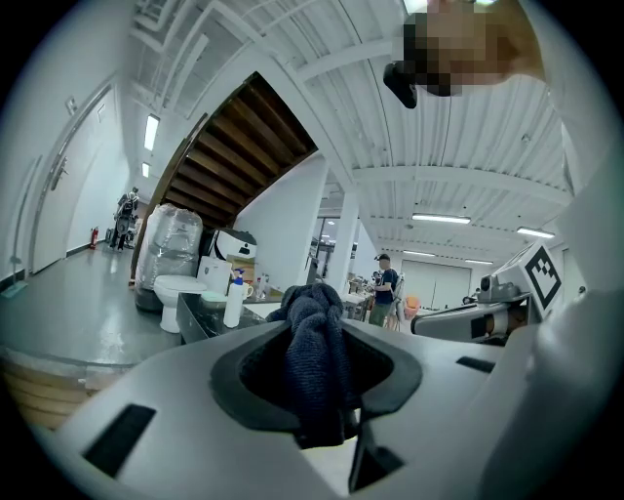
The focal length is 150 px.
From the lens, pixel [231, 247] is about 160 centimetres away.
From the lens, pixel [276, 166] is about 198 centimetres away.
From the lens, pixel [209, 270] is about 123 centimetres away.
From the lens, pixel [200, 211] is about 210 centimetres away.
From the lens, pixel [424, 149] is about 143 centimetres away.
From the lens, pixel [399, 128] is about 129 centimetres away.
